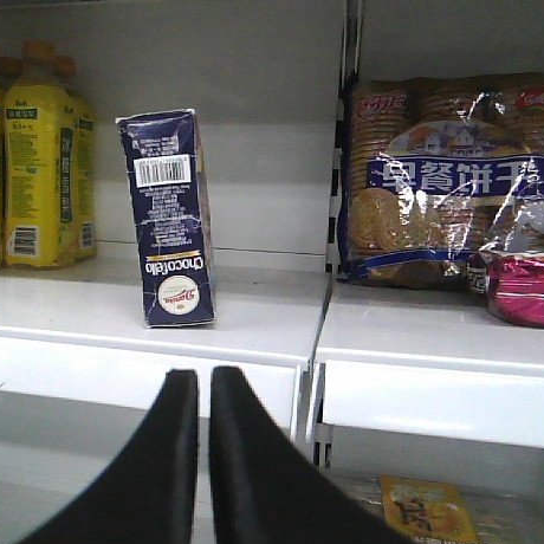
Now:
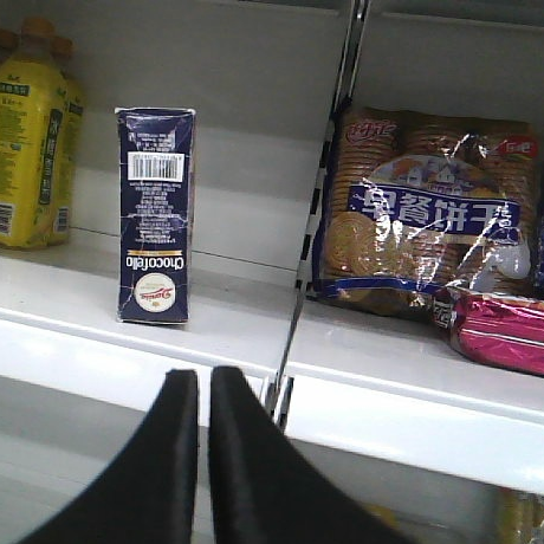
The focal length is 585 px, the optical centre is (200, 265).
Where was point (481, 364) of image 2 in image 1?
[523, 327]
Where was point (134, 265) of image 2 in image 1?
[154, 271]
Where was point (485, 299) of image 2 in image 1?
[517, 259]
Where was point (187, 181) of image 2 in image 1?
[196, 181]
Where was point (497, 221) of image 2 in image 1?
[524, 178]
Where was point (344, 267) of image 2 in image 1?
[372, 245]
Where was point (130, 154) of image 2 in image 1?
[136, 161]
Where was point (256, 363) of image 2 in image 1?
[286, 353]
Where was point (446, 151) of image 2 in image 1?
[462, 114]
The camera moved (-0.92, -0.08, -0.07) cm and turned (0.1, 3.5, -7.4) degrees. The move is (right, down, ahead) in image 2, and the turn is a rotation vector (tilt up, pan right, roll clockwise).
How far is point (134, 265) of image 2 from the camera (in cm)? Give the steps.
In image 1: (154, 271)
Lens distortion: small
With the camera's turn undone = (154, 271) rotated by (-0.1, -3.5, 7.4) degrees = (117, 264)
Parallax in x = 117 − 134 = -17 px
Pixels from centre = 117 − 200 = -83 px
Depth = (focal length × move right − pixels from centre × move ahead) / parallax = (585 × (-0.92) − (-83) × (-0.07)) / (-17) = (-538.2 − 5.81) / (-17) = -544.01 / (-17) = 32.0 cm
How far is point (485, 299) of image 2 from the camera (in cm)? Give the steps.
In image 1: (517, 259)
Lens distortion: small
With the camera's turn undone = (517, 259) rotated by (-0.1, -3.5, 7.4) degrees = (470, 298)
Parallax in x = 470 − 485 = -15 px
Pixels from centre = 470 − 200 = 270 px
Depth = (focal length × move right − pixels from centre × move ahead) / parallax = (585 × (-0.92) − 270 × (-0.07)) / (-15) = (-538.2 − (-18.9)) / (-15) = -519.3 / (-15) = 34.6 cm
